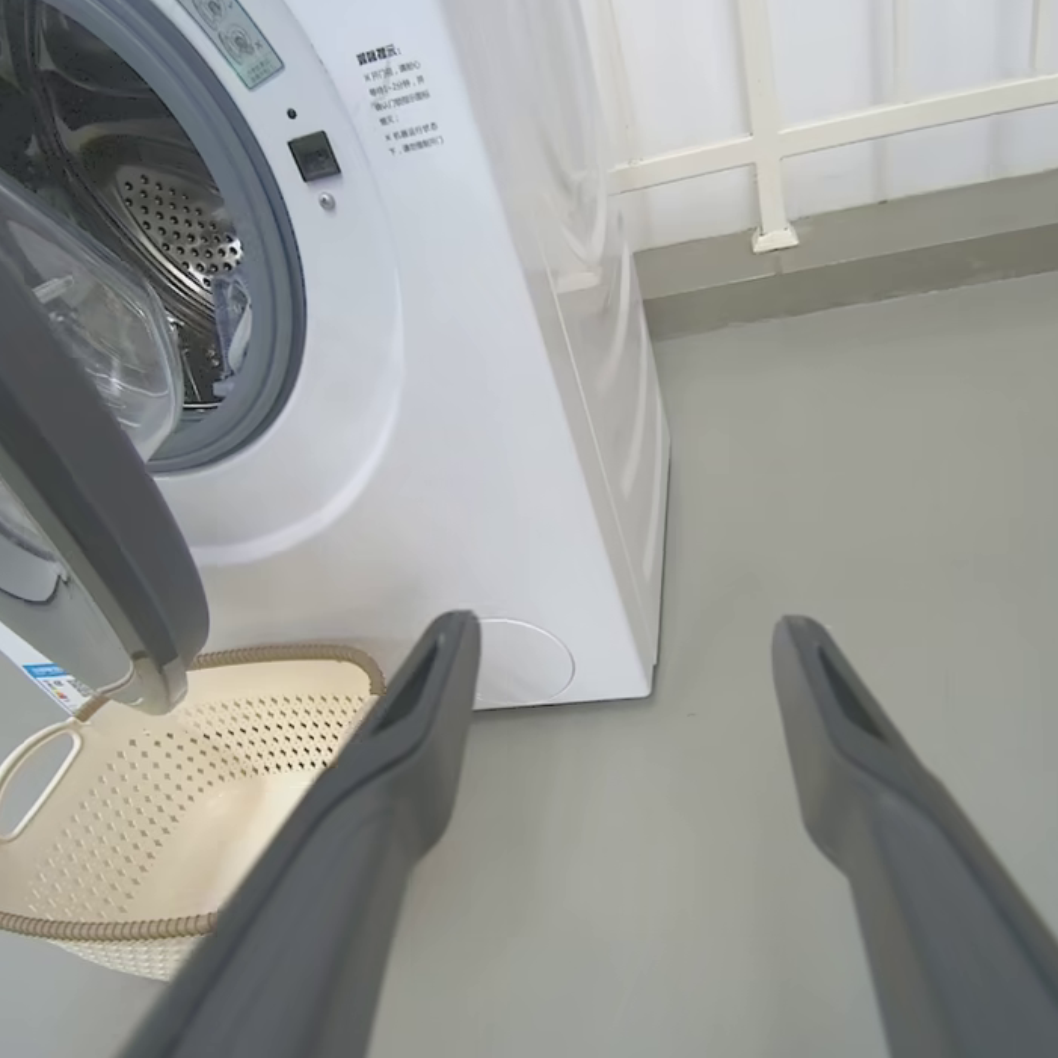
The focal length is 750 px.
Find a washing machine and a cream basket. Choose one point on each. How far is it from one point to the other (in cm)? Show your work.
Washing machine: at (332, 282), depth ≈ 41.9 cm
Cream basket: at (110, 874), depth ≈ 56.3 cm
Offset across the image ≈ 46.8 cm
Depth offset = 56.3 - 41.9 = 14.4 cm
Total distance = √(offset across the image² + depth offset²) = √(46.8² + 14.4²) = 49.0 cm
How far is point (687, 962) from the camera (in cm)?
44.4
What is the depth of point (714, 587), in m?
0.703
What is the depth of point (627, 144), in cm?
102.5
